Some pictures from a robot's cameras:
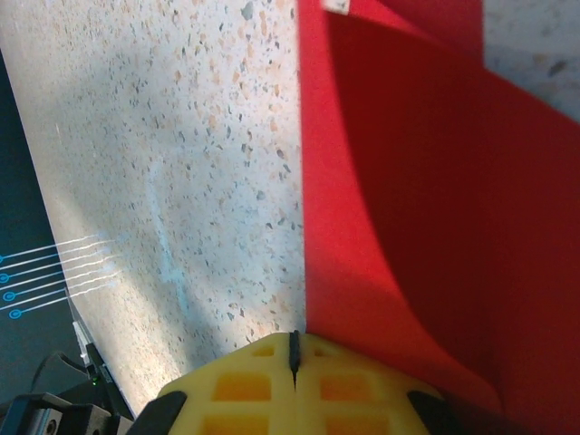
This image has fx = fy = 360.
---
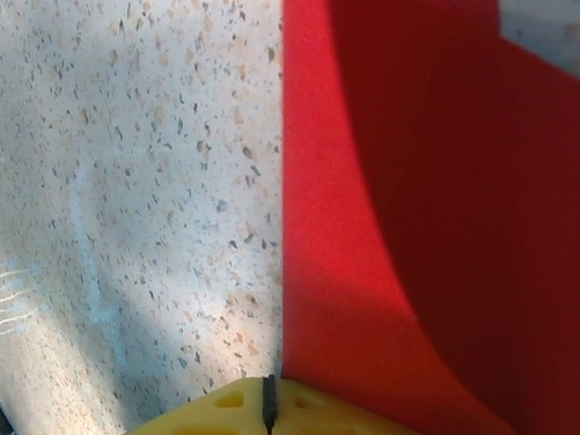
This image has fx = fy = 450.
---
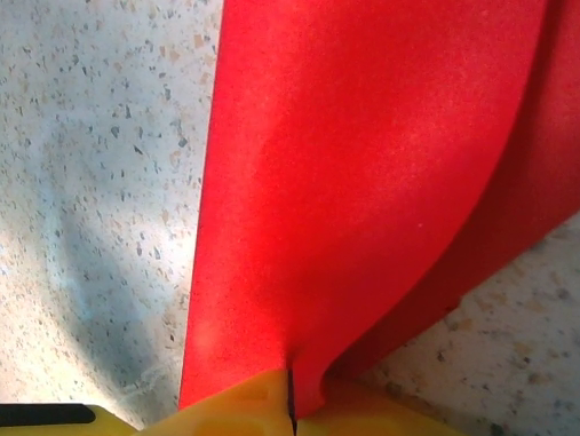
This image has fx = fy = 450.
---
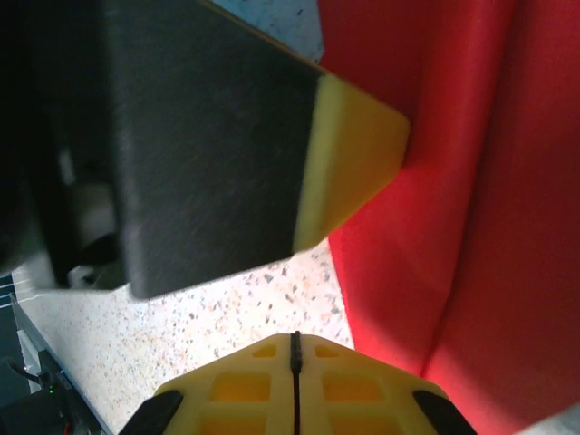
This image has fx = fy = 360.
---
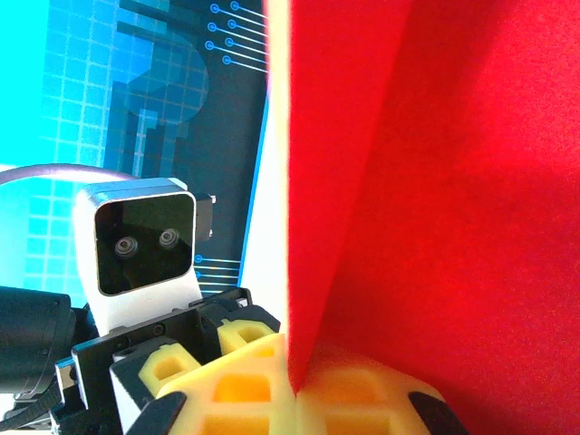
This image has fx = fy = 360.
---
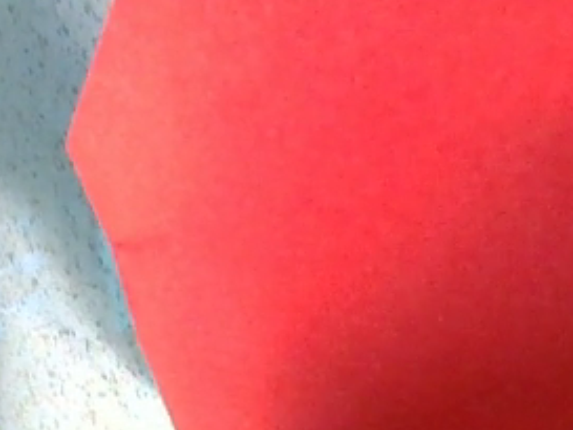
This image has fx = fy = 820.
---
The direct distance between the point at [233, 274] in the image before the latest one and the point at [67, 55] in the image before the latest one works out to 530 mm.
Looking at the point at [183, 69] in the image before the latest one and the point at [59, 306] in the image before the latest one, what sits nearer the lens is the point at [59, 306] in the image before the latest one.
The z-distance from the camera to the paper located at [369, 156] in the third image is 69 mm.
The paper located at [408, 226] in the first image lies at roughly 61 mm from the camera.
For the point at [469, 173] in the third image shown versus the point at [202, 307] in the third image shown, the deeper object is the point at [202, 307] in the third image shown.
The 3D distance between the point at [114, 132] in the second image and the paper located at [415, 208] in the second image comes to 93 mm.
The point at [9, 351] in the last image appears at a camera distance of 329 mm.
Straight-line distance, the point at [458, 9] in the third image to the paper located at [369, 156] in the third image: 23 mm.
